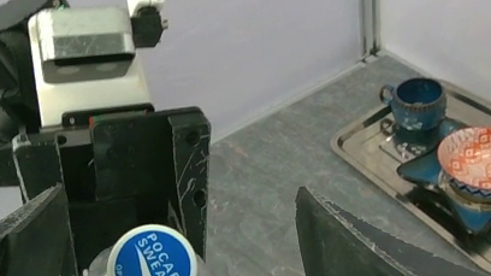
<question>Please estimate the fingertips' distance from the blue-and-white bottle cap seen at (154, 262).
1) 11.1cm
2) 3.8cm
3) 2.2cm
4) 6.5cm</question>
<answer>3</answer>
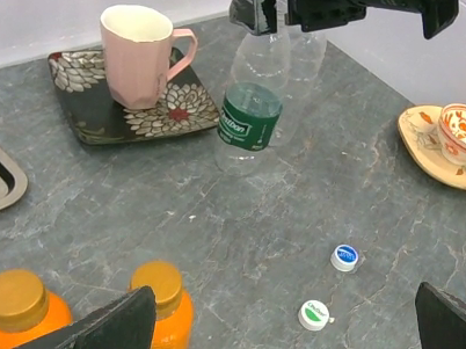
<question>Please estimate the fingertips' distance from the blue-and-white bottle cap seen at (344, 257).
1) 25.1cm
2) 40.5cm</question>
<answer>2</answer>
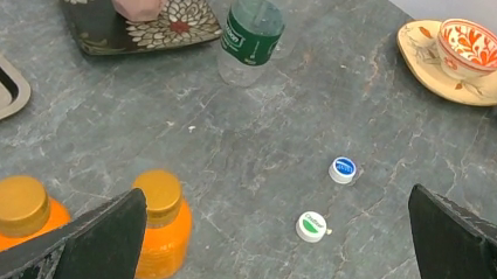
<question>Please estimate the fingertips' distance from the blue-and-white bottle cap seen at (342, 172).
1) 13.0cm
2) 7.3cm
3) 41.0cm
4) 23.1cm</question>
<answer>3</answer>
